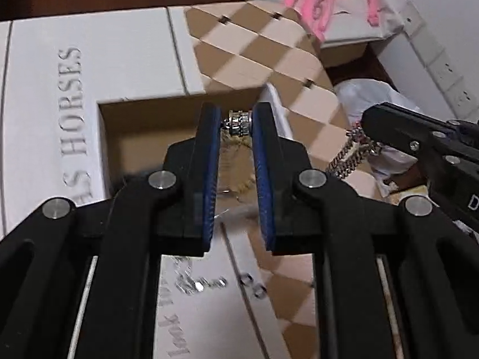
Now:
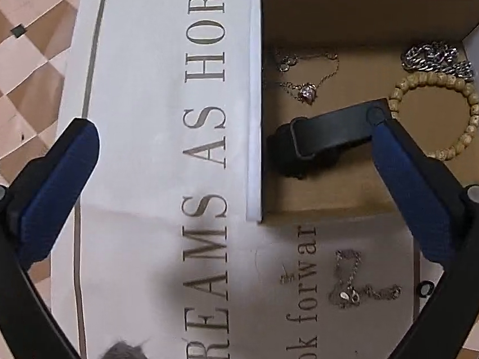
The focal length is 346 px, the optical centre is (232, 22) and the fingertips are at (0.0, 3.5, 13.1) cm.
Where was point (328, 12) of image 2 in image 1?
[142, 110]
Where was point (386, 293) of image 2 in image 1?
[215, 282]
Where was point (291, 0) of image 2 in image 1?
[117, 106]
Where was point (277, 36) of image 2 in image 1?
[116, 128]
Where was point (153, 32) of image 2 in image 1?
[37, 124]
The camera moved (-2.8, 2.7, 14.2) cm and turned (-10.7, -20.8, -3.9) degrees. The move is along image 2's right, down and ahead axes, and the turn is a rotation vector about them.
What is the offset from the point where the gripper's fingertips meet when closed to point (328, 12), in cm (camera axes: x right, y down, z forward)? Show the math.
In image 1: (142, 110)
Lens distortion: too large to triangulate
Estimated depth ≈ 20.2 cm
Right of the camera ≈ 5.8 cm
Down from the camera ≈ -0.6 cm
From the fingertips = (right, down, depth) - fingertips = (5.8, -0.6, 20.2) - (0.0, 3.5, 13.1) = (5.8, -4.1, 7.1) cm
Is that point where the fingertips would close? no
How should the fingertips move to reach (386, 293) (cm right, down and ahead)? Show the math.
In image 1: (215, 282)
Lens distortion: too large to triangulate
Estimated depth ≈ 15.4 cm
Right of the camera ≈ 9.8 cm
Down from the camera ≈ 17.4 cm
From the fingertips = (right, down, depth) - fingertips = (9.8, 17.4, 15.4) - (0.0, 3.5, 13.1) = (9.8, 13.9, 2.3) cm
Is that point where the fingertips would close? no
